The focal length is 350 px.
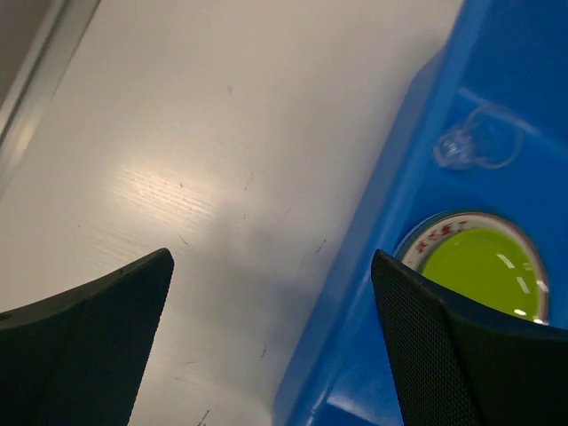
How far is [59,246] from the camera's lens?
1.121 feet

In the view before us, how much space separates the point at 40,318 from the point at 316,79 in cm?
36.9

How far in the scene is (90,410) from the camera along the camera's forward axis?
0.286 feet

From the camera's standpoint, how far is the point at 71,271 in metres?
0.343

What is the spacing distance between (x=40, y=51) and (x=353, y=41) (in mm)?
328

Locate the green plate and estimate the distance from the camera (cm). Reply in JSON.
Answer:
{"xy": [484, 271], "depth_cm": 37.9}

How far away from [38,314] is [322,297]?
31.7 centimetres

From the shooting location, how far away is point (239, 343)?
0.367m

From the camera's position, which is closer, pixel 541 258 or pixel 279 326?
pixel 279 326

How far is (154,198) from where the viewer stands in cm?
35.7

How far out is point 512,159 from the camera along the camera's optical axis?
1.385ft

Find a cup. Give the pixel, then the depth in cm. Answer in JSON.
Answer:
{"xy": [475, 143], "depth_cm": 41.4}

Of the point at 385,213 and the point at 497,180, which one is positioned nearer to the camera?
the point at 385,213

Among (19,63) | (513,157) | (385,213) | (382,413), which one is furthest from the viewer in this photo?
(513,157)

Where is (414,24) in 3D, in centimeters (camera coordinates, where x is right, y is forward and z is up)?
(15.5, 40.8, 22.7)

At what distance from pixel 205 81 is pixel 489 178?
348 mm

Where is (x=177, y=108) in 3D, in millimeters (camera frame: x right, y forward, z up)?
(-110, 362, 112)

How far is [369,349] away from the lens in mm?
387

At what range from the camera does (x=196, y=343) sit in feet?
1.182
